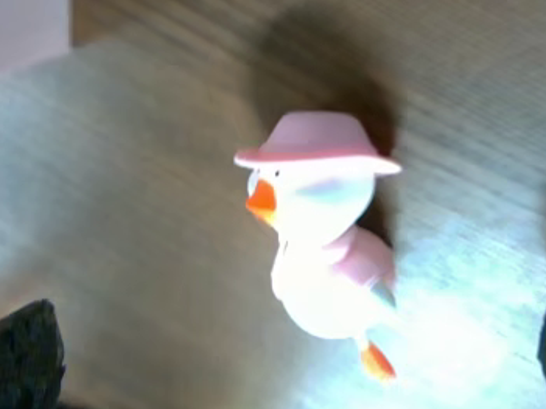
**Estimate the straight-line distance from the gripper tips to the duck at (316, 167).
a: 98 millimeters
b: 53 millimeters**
a

